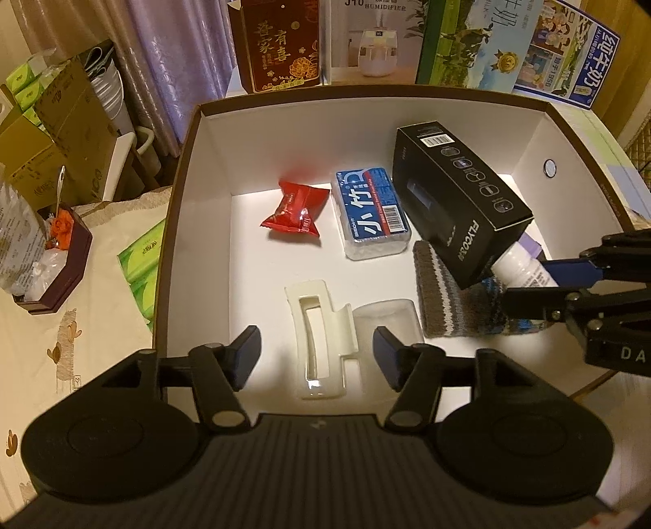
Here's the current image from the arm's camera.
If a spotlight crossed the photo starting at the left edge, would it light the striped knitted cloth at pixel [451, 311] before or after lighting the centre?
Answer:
After.
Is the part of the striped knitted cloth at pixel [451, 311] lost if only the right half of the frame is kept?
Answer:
No.
